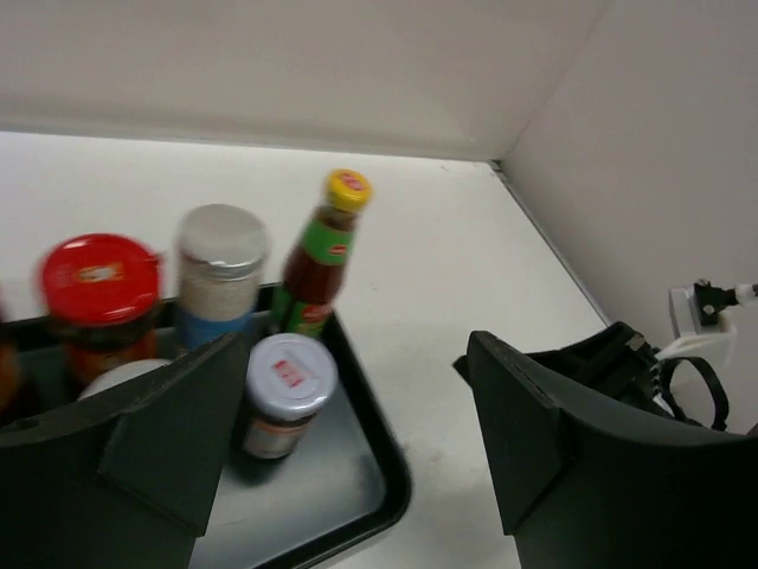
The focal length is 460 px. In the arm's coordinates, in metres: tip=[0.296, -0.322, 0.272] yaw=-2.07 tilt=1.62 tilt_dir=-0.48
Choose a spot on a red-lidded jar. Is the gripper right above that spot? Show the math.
Red-lidded jar: pixel (101, 277)
Spot straight below the gripper: (229, 542)
Error right in the image ~ -0.115 m
Error up in the image ~ 0.098 m
Image right, in the arm's axes = (cos(yaw), sin(yaw)) = (cos(-2.07), sin(-2.07)) = (-0.479, -0.878)
Image up, in the arm's axes = (-sin(yaw), cos(yaw)) = (0.878, -0.479)
Move = error right * image right + error up * image up = -0.115 * (-0.479, -0.878) + 0.098 * (0.878, -0.479) = (0.141, 0.054) m
Goal = tip + move = (0.296, -0.322) + (0.141, 0.054) = (0.437, -0.268) m
Length of the move = sqrt(0.141**2 + 0.054**2) = 0.151 m
Lined up (within 0.02 m)? 0.151 >= 0.02, so no
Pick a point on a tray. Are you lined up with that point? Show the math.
Tray: pixel (296, 510)
Spot straight below the gripper: (229, 542)
Error right in the image ~ 0.046 m
Error up in the image ~ 0.026 m
Image right, in the arm's axes = (cos(yaw), sin(yaw)) = (cos(-2.07), sin(-2.07)) = (-0.479, -0.878)
Image up, in the arm's axes = (-sin(yaw), cos(yaw)) = (0.878, -0.479)
Move = error right * image right + error up * image up = 0.046 * (-0.479, -0.878) + 0.026 * (0.878, -0.479) = (0.001, -0.053) m
Goal = tip + move = (0.296, -0.322) + (0.001, -0.053) = (0.297, -0.375) m
Length of the move = sqrt(0.001**2 + (-0.053)**2) = 0.053 m
Lined up (within 0.02 m)? 0.053 >= 0.02, so no
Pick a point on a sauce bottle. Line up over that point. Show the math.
Sauce bottle: pixel (314, 269)
Spot straight below the gripper: (229, 542)
Error right in the image ~ 0.013 m
Error up in the image ~ 0.162 m
Image right, in the arm's axes = (cos(yaw), sin(yaw)) = (cos(-2.07), sin(-2.07)) = (-0.479, -0.878)
Image up, in the arm's axes = (-sin(yaw), cos(yaw)) = (0.878, -0.479)
Move = error right * image right + error up * image up = 0.013 * (-0.479, -0.878) + 0.162 * (0.878, -0.479) = (0.136, -0.089) m
Goal = tip + move = (0.296, -0.322) + (0.136, -0.089) = (0.432, -0.411) m
Length of the move = sqrt(0.136**2 + (-0.089)**2) = 0.163 m
Lined up before moving (within 0.02 m)? 0.163 >= 0.02, so no
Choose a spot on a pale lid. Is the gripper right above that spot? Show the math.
Pale lid: pixel (290, 368)
Spot straight below the gripper: (229, 542)
Error right in the image ~ 0.009 m
Error up in the image ~ 0.089 m
Image right, in the arm's axes = (cos(yaw), sin(yaw)) = (cos(-2.07), sin(-2.07)) = (-0.479, -0.878)
Image up, in the arm's axes = (-sin(yaw), cos(yaw)) = (0.878, -0.479)
Move = error right * image right + error up * image up = 0.009 * (-0.479, -0.878) + 0.089 * (0.878, -0.479) = (0.074, -0.051) m
Goal = tip + move = (0.296, -0.322) + (0.074, -0.051) = (0.370, -0.373) m
Length of the move = sqrt(0.074**2 + (-0.051)**2) = 0.090 m
Lined up (within 0.02 m)? 0.090 >= 0.02, so no
